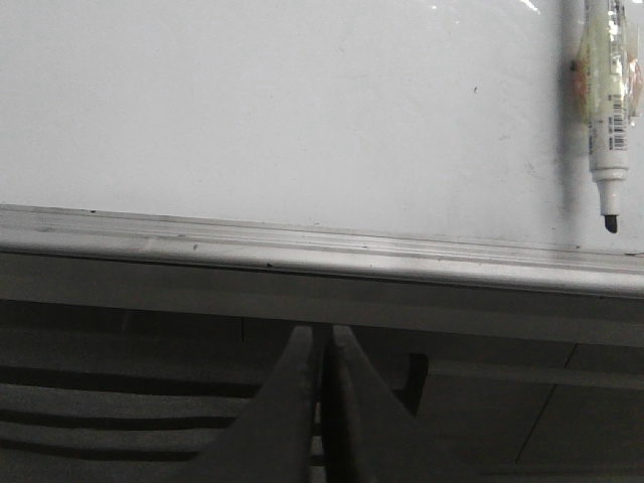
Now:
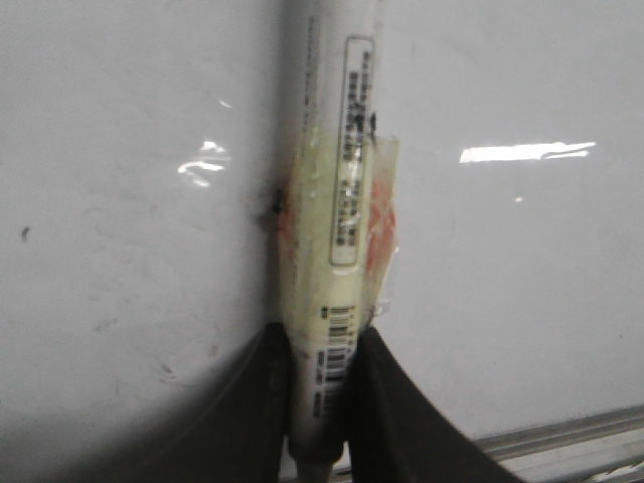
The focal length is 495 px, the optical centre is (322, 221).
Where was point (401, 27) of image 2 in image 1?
out of view
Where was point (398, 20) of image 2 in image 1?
out of view
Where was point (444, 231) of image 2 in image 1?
out of view
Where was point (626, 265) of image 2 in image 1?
out of view
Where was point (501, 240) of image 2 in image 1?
out of view
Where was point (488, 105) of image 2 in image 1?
out of view
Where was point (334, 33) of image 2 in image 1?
out of view
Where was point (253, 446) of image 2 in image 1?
on the gripper
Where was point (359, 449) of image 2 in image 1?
on the gripper
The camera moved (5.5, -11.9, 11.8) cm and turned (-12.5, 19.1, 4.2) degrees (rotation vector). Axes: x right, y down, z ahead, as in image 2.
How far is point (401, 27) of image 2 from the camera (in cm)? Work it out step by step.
Same point in image 1: out of view, so can't triangulate
Depth by eye ≈ 11.9 cm
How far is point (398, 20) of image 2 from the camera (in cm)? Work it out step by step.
Same point in image 1: out of view, so can't triangulate
Depth by eye ≈ 11.9 cm
